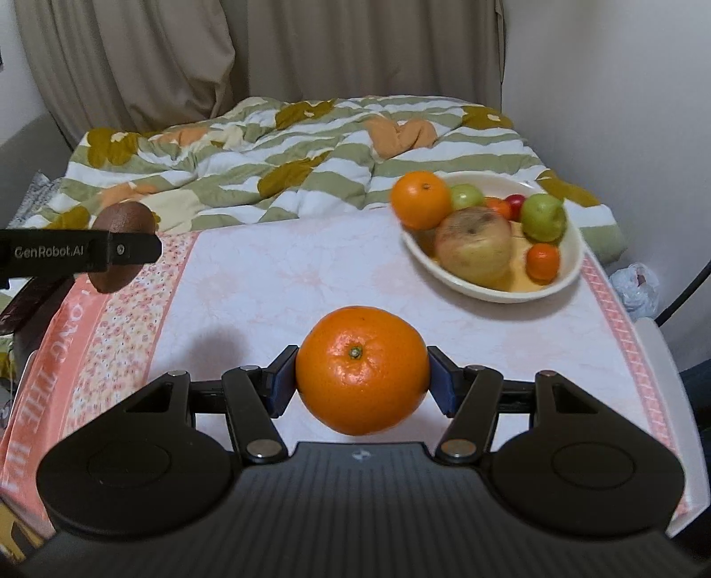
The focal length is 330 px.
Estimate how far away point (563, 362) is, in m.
0.242
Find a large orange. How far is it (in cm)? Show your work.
Position in the image: (421, 199)
Edges: (400, 178), (441, 221)
Size in the image = √((441 - 400)² + (221 - 178)²) = 59 px
True size ≈ 5.5 cm
Distance = focal length × true size / size in the image = 330 × 5.5 / 59 = 30.8 cm
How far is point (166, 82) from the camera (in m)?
1.046
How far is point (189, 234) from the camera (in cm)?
39.9
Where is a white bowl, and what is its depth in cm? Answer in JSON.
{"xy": [494, 185], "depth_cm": 38.3}
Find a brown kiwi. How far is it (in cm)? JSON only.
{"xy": [124, 217], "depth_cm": 15.9}
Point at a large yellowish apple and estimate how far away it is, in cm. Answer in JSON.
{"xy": [472, 241], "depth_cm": 26.2}
